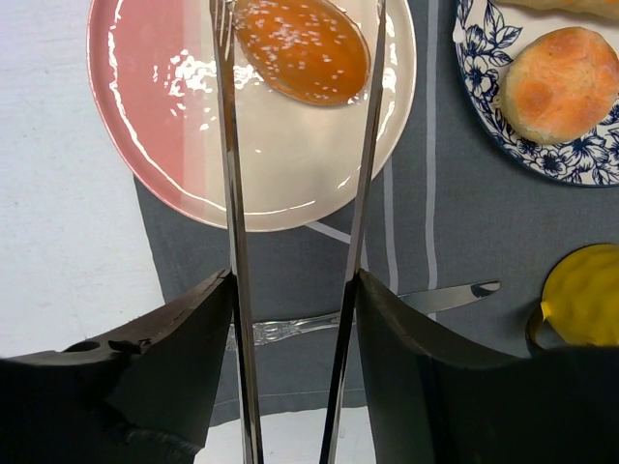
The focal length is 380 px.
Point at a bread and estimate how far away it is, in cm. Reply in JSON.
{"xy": [559, 87], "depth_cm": 21.4}
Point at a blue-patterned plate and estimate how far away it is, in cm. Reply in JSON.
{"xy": [493, 33], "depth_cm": 24.0}
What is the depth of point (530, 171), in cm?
27.1
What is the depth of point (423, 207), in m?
0.277
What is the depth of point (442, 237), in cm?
28.4
